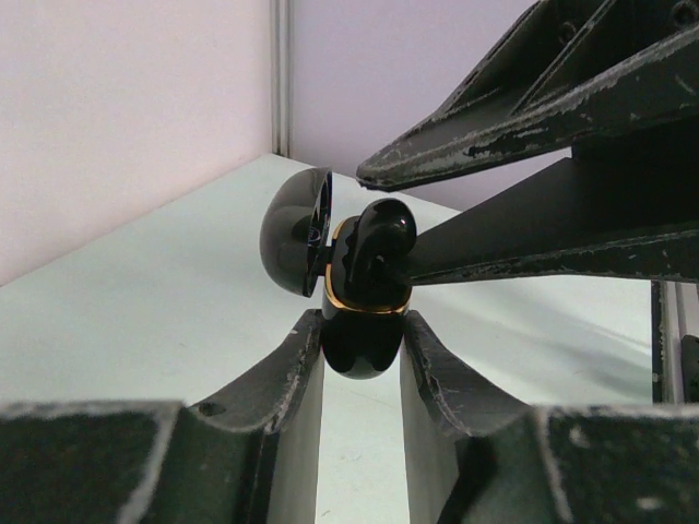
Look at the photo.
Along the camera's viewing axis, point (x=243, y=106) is 849 mm out.
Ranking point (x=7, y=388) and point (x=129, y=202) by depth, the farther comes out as point (x=129, y=202).
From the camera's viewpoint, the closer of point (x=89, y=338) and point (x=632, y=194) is point (x=632, y=194).
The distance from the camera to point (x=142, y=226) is 685 mm.
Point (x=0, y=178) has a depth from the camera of 529 mm.
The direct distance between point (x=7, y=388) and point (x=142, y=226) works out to 294 mm.
